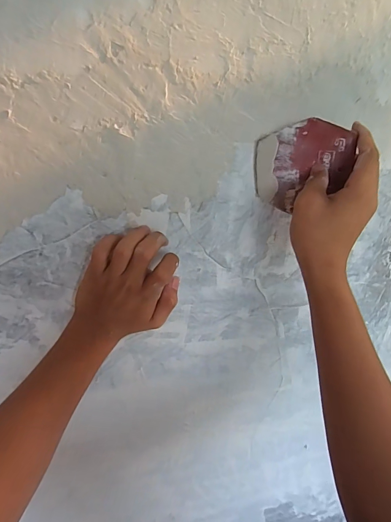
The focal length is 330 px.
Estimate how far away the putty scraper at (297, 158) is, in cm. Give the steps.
Endpoints: (253, 165), (354, 165)
Real span: about 10.3 cm
Span in pixels = 354 - 253 = 101 px
Distance from the camera = focal length * real span / span in pixels = 330 * 10.3 / 101 = 33.7 cm
